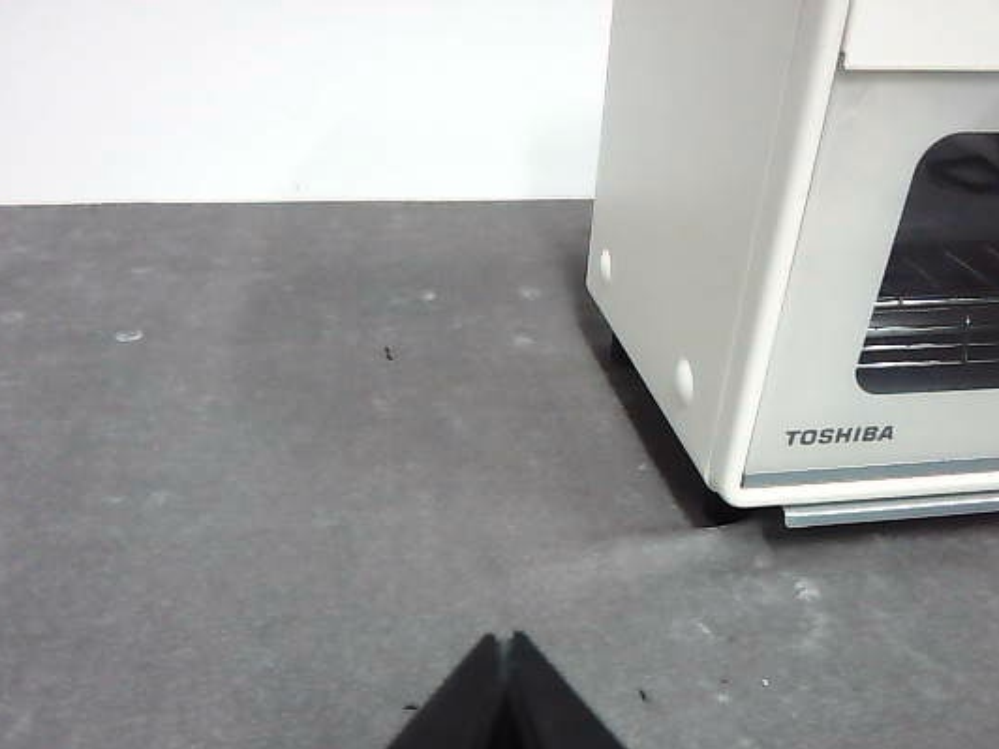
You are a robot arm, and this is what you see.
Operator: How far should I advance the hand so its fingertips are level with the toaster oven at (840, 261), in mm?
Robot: 164 mm
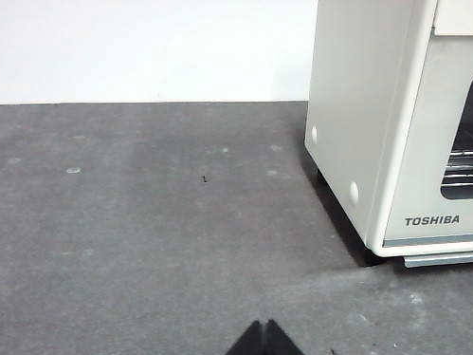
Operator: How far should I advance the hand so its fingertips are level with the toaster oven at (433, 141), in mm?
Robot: 166 mm
